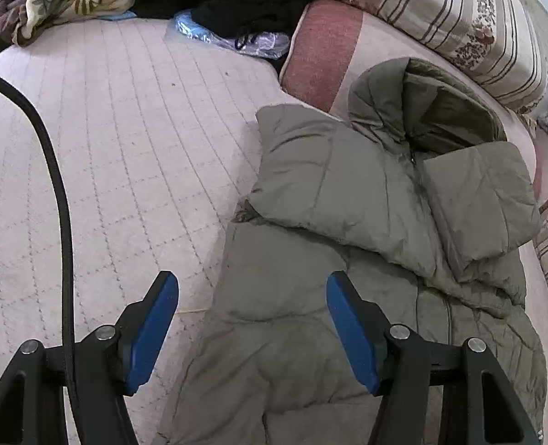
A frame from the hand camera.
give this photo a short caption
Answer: puffy jacket laid out on quilted bedding
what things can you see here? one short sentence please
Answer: there's a grey-green puffy jacket on a pale quilted surface, some reddish patterned fabric, a bit of crinkly clear plastic, a black cable and dark gripper fingers.
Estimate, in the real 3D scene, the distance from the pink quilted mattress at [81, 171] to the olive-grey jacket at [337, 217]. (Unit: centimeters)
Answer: 24.5 centimetres
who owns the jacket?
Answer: can't tell from the photo
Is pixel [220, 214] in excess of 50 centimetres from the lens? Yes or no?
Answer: no
